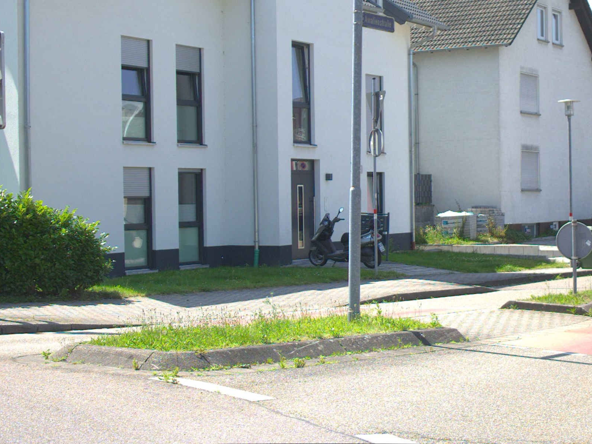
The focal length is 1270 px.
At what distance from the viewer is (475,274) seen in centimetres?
2856

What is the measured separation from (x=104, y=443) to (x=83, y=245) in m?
13.1

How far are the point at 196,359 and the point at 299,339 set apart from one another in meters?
1.72

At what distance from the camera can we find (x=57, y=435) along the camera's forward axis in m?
8.16

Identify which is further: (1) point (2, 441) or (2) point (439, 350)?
(2) point (439, 350)

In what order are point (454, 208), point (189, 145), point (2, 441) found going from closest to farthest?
point (2, 441) → point (189, 145) → point (454, 208)

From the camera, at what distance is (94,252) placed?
20983 mm

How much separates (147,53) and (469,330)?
45.1ft

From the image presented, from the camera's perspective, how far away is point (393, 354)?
1317cm

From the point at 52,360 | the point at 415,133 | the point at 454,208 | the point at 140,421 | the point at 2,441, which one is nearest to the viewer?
the point at 2,441

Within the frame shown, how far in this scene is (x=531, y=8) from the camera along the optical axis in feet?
148

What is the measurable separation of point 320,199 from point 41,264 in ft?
38.3

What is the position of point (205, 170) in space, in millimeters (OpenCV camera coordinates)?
(-2085, -1201, 29417)

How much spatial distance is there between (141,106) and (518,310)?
11.6 meters

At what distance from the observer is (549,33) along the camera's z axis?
155 feet

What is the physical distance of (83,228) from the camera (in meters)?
21.0

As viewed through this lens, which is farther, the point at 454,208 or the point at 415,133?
the point at 454,208

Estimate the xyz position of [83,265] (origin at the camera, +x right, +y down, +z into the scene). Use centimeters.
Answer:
(-348, 71, 2081)

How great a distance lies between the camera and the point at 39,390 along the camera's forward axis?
9.99 m

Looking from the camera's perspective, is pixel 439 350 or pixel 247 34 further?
pixel 247 34

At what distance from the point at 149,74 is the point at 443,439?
2067 centimetres

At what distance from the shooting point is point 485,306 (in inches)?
810

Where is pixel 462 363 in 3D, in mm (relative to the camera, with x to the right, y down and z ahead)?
(1671, 1411, 12733)
